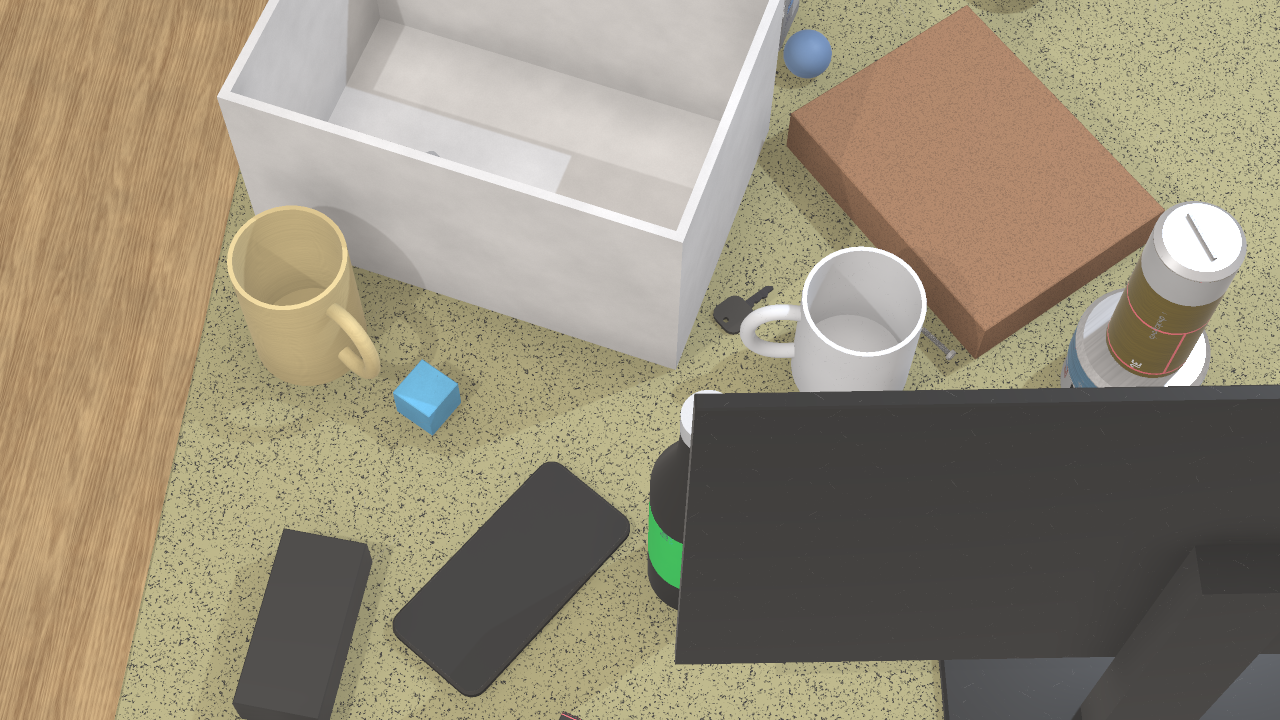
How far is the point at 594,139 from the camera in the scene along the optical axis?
139.8 centimetres

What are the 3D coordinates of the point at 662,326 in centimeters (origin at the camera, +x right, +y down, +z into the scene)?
(1.4, -2.1, 127.4)

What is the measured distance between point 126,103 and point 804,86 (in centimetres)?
109.6

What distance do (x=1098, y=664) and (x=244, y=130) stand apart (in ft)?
2.04

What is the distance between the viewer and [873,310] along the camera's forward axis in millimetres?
1324

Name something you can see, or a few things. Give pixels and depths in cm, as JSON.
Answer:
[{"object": "box", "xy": [973, 178], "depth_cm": 134.0}, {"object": "mug", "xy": [852, 317], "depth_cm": 133.6}]

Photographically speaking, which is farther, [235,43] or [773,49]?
[235,43]

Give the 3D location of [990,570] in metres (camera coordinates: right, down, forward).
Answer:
(0.176, 0.106, 1.000)

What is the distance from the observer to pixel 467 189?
120.5 centimetres

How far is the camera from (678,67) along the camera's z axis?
4.482 feet

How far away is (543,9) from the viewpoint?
1.36 metres

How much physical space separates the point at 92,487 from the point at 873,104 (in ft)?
3.42

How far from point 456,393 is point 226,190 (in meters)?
1.00

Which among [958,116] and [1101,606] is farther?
[958,116]

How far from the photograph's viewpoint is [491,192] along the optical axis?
1.20 meters

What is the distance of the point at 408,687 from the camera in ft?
4.02

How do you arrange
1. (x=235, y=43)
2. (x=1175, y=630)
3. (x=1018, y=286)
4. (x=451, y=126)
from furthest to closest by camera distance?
(x=235, y=43)
(x=451, y=126)
(x=1018, y=286)
(x=1175, y=630)

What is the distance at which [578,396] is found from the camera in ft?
4.31
